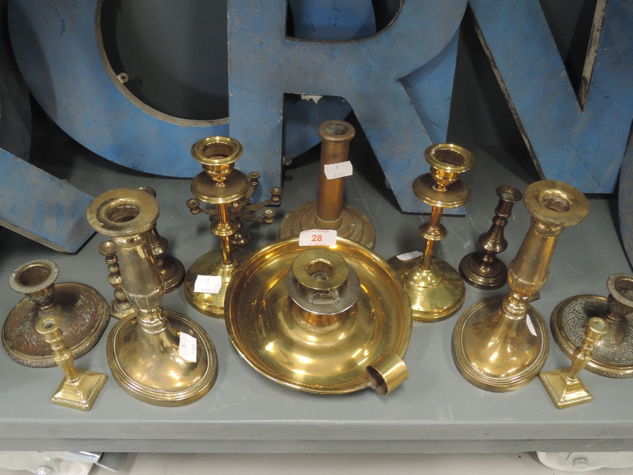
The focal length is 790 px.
Estimate depth: the brass candlestick seen at (154, 325). Give it in meters. Tell me briefly. 0.728m, roughly.
depth from camera for the brass drip pan seen at (323, 331)
Give it in meters. Tell me briefly. Close to 0.763m.
Depth to the point at (442, 37), please. Give it in meters. Tell me briefly. 0.794m from the camera.
